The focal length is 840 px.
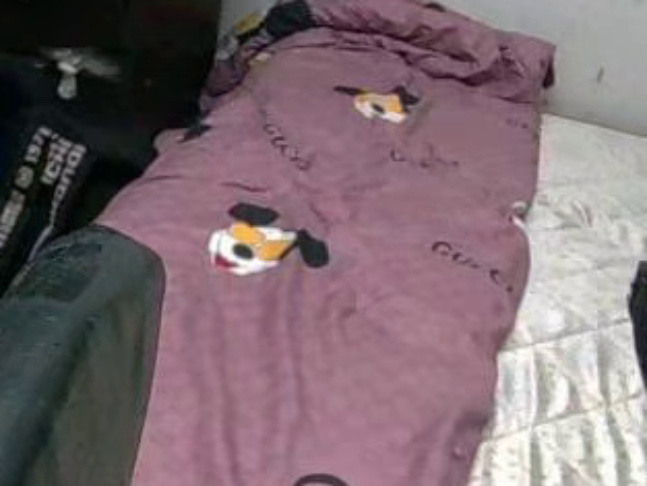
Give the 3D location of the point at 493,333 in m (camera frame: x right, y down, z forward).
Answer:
(0.150, 0.080, 0.753)

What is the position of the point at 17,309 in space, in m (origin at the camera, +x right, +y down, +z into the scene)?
(-0.027, 0.006, 0.076)

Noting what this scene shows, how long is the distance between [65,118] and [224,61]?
0.32 meters

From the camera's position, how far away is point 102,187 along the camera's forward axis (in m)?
1.16

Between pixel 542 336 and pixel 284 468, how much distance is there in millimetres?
339

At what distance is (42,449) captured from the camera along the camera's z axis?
63mm

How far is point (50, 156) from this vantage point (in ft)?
3.73

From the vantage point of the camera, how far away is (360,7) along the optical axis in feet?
4.30

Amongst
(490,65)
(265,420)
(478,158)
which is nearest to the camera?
(265,420)

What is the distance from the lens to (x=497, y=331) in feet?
2.50

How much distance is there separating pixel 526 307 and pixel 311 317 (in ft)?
0.79

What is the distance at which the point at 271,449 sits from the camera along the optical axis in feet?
1.86

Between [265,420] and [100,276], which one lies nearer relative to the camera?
[100,276]

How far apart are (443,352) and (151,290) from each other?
0.62 m

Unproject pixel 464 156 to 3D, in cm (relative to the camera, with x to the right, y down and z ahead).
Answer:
(17.8, -11.1, 107.6)

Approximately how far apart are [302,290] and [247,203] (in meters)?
0.16

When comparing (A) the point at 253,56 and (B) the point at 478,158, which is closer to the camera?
(B) the point at 478,158

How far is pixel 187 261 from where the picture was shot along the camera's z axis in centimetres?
76.7

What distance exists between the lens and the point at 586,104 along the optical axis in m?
1.37

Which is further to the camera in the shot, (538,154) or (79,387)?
(538,154)

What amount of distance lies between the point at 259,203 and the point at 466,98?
48.9cm

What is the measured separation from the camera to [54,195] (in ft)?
3.73

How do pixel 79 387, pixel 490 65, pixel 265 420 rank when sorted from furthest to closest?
pixel 490 65 > pixel 265 420 > pixel 79 387
